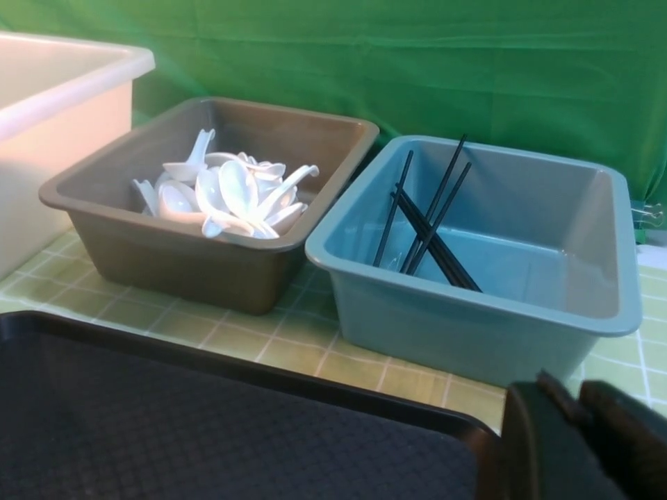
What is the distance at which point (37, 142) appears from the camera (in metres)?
0.54

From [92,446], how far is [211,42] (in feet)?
1.40

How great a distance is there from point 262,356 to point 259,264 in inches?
2.82

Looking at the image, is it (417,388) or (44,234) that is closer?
(417,388)

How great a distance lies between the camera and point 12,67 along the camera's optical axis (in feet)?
2.26

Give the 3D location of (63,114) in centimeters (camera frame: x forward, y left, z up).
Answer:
(56.2, 23.9, 12.0)

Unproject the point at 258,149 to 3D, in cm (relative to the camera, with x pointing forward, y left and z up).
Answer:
(69.6, 8.2, 11.1)

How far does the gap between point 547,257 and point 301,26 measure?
328mm

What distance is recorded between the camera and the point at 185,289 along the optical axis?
1.734 ft

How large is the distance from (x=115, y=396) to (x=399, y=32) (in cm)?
39.6

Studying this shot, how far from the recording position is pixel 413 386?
1.523 feet

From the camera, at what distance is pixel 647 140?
1.839 feet

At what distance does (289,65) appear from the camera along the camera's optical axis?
2.096 ft

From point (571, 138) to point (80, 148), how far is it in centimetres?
46.1

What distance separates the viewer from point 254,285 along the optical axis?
0.50 m

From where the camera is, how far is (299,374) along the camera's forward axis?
0.45m

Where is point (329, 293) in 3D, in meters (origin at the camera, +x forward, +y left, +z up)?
(0.566, 0.003, -0.039)

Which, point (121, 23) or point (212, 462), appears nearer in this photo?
point (212, 462)

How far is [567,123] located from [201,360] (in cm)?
38.2

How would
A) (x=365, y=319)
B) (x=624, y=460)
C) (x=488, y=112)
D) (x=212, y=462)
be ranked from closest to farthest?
(x=624, y=460)
(x=212, y=462)
(x=365, y=319)
(x=488, y=112)

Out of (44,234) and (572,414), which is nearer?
(572,414)

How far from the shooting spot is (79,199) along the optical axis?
21.24 inches

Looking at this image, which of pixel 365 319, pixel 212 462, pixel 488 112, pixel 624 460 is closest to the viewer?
pixel 624 460
